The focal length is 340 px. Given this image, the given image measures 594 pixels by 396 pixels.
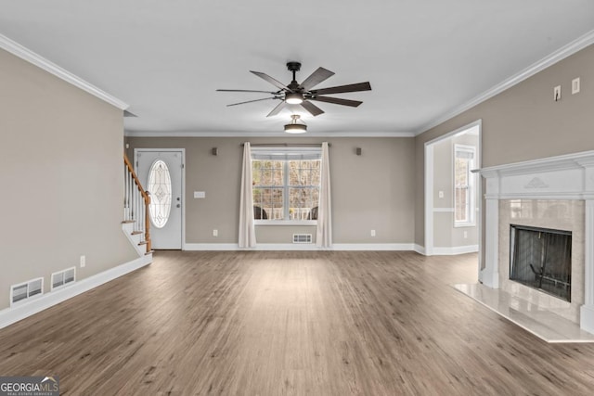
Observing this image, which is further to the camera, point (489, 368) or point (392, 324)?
point (392, 324)

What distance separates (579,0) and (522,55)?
954 millimetres

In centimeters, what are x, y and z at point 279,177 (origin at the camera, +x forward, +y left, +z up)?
(747, 38, 45)

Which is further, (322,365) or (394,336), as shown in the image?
(394,336)

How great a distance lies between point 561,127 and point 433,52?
1415 mm

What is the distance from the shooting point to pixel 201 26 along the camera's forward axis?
2.74m

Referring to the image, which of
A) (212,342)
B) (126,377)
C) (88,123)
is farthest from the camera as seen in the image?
(88,123)

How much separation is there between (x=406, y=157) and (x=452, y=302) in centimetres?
418

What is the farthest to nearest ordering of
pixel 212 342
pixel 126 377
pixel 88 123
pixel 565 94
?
pixel 88 123 > pixel 565 94 > pixel 212 342 > pixel 126 377

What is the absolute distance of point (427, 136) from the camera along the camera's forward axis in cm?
662

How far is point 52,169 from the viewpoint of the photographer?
3.62 m

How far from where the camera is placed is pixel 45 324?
3078 mm

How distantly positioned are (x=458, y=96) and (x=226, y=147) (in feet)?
15.1

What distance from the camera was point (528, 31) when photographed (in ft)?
9.25

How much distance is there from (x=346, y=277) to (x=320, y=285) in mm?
583

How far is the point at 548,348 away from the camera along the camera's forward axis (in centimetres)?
259

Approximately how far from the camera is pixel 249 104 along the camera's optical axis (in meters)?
4.98

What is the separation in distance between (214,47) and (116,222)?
122 inches

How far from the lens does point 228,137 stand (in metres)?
7.34

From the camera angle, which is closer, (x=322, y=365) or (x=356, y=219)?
(x=322, y=365)

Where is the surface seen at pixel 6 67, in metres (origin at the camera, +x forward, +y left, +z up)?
(3.07, 2.62, 1.18)

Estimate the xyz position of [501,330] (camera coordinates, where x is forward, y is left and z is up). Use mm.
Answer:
(2936, -1765, -1144)

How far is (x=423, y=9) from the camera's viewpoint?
8.20ft
